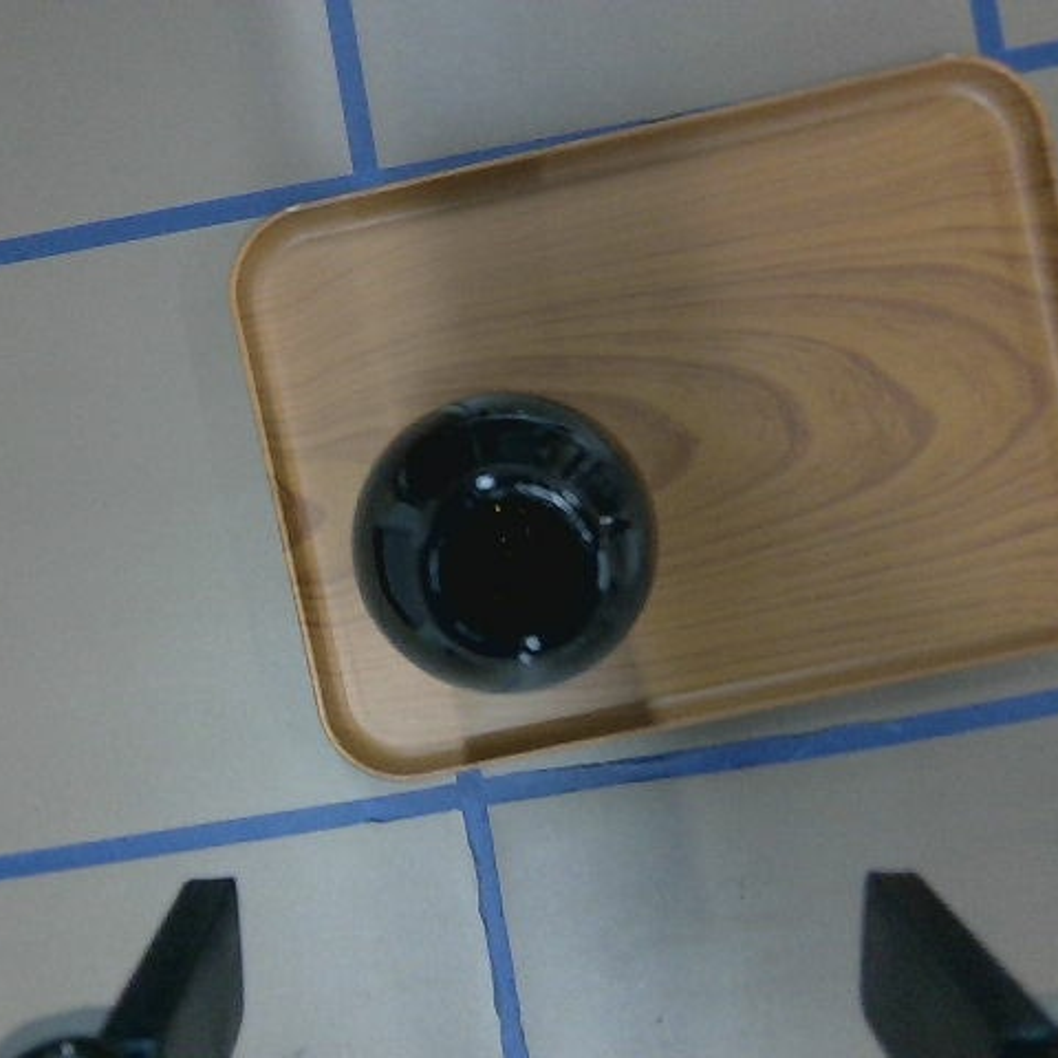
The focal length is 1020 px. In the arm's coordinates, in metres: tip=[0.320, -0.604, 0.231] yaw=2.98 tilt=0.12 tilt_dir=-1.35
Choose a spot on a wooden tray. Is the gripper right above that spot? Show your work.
Wooden tray: at (807, 296)
Where the gripper would land: (524, 683)
Gap right in the image: about 0.110 m
Gap up in the image: about 0.148 m
Image right, in the arm's axes = (cos(yaw), sin(yaw)) = (cos(2.98), sin(2.98)) = (-0.987, 0.161)
Image up, in the arm's axes = (-sin(yaw), cos(yaw)) = (-0.161, -0.987)
Move = gap right * image right + gap up * image up = 0.110 * (-0.987, 0.161) + 0.148 * (-0.161, -0.987) = (-0.132, -0.128) m
New position = tip + move = (0.320, -0.604) + (-0.132, -0.128) = (0.188, -0.732) m
Distance to move = sqrt((-0.132)^2 + (-0.128)^2) = 0.184 m
Lined up (within 0.02 m)? 0.184 >= 0.02, so no
